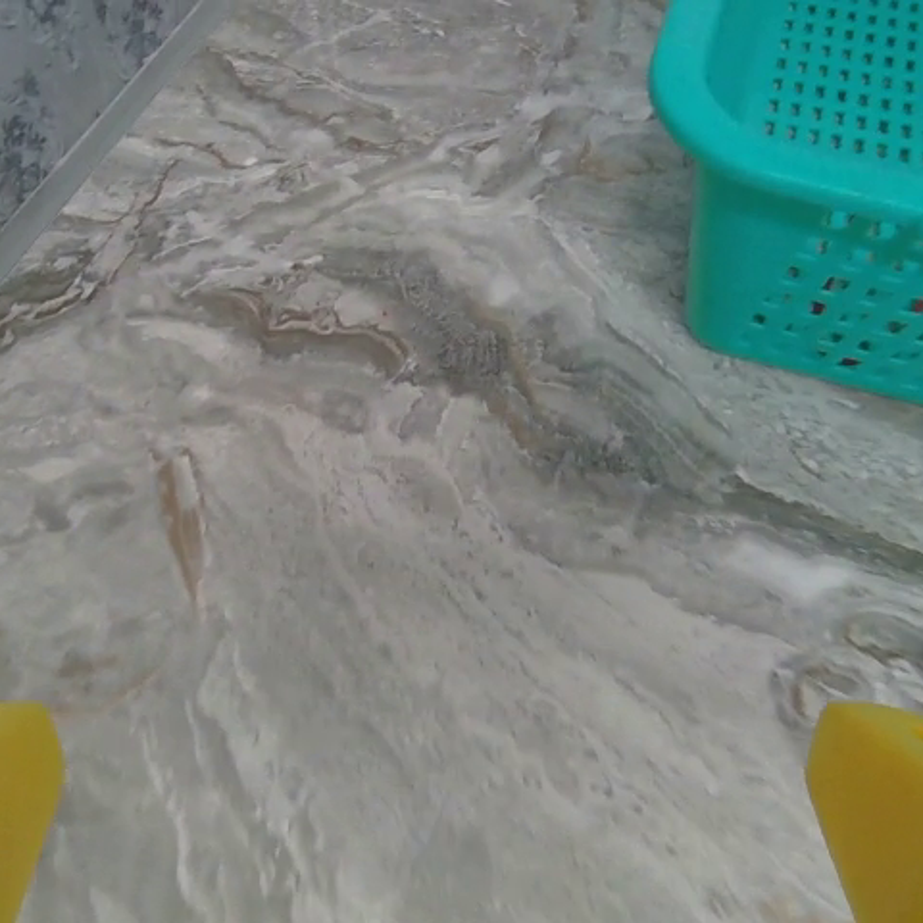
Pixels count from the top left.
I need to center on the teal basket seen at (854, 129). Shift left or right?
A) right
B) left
A
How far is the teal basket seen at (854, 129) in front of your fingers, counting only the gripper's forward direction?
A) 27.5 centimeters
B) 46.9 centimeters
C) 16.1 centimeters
A
